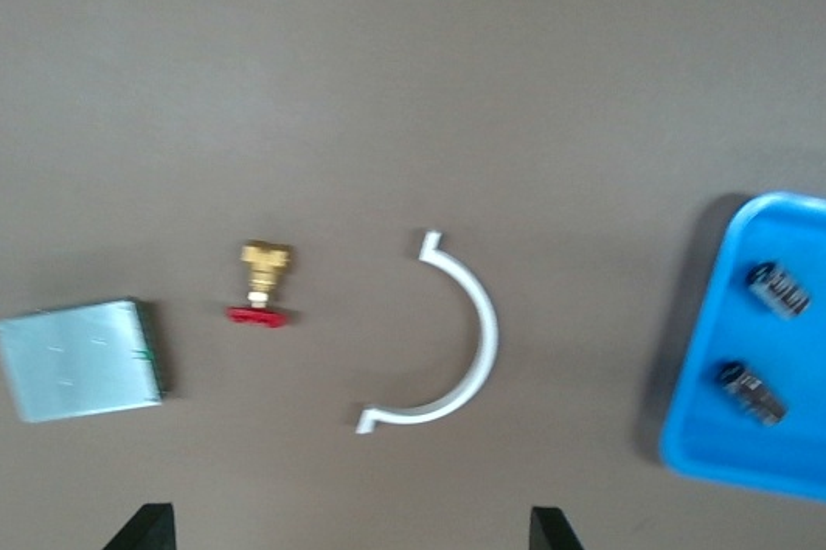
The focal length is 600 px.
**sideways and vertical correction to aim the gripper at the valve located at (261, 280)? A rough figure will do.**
Left 10 centimeters and up 6 centimeters.

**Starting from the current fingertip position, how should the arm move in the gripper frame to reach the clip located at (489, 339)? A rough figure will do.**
Right 10 centimeters, up 0 centimeters and forward 38 centimeters.

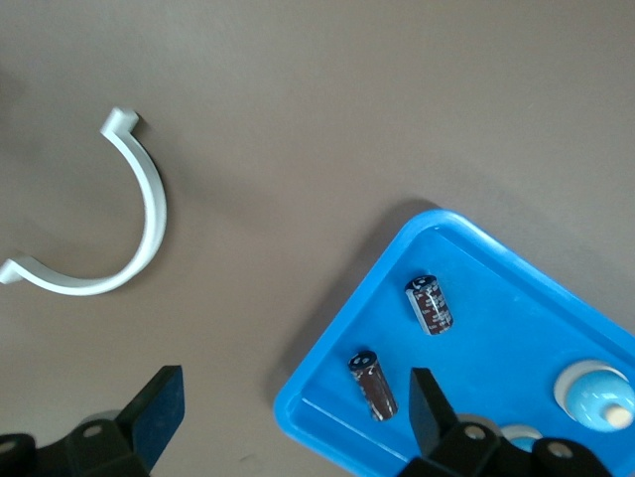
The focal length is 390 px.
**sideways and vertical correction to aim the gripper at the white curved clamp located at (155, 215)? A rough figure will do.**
Left 13 centimeters and up 7 centimeters.

